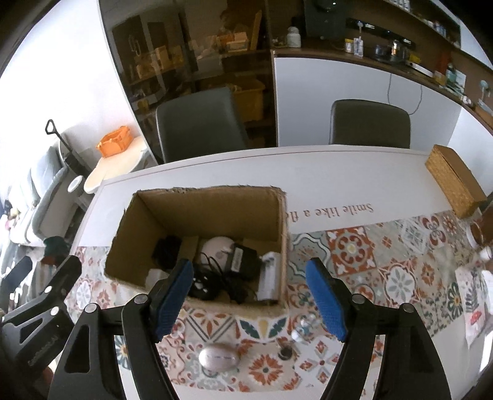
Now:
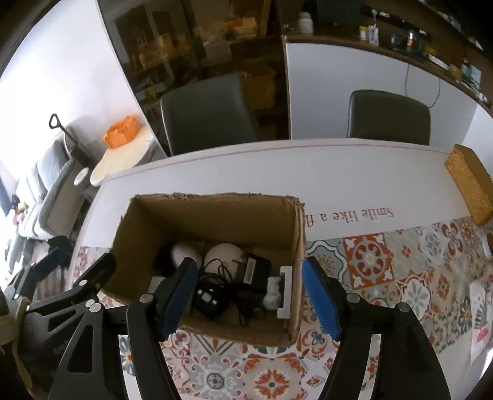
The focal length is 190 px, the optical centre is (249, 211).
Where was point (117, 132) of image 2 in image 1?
[111, 141]
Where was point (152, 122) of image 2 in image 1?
[145, 132]
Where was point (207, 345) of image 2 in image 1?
[201, 332]
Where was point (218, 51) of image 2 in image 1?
[210, 64]
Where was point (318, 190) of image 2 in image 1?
[302, 191]
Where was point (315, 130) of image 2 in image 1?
[301, 140]
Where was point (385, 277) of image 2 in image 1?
[367, 265]
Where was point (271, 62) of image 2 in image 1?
[260, 76]
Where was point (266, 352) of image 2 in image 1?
[258, 337]
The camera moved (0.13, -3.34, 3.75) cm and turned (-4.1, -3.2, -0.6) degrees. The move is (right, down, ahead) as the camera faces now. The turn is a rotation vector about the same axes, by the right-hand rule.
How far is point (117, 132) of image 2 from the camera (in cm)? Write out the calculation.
In image 1: (111, 141)
Lens distortion: too large to triangulate
Depth by eye ≈ 110.5 cm
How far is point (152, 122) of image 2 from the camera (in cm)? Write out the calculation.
In image 1: (145, 132)
Lens distortion: too large to triangulate
Depth by eye ≈ 99.6 cm
